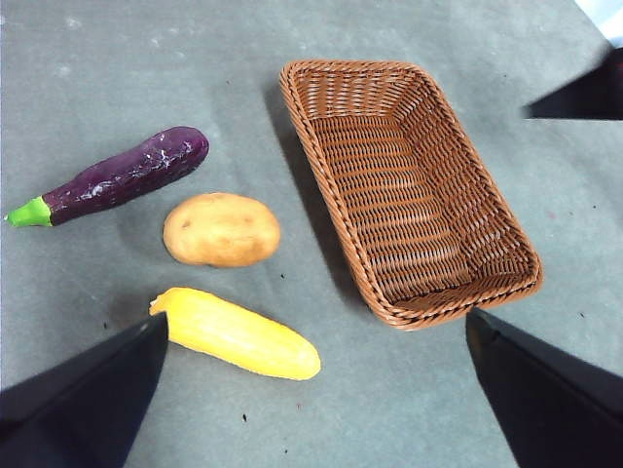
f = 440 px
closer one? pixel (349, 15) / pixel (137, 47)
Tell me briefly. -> It's pixel (137, 47).
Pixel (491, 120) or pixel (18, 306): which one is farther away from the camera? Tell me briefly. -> Pixel (491, 120) is further.
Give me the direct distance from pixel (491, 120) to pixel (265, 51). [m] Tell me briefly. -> Close to 0.328 m.
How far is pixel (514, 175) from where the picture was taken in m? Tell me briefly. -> 0.586 m.
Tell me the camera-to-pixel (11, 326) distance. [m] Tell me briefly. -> It's 0.313 m away.
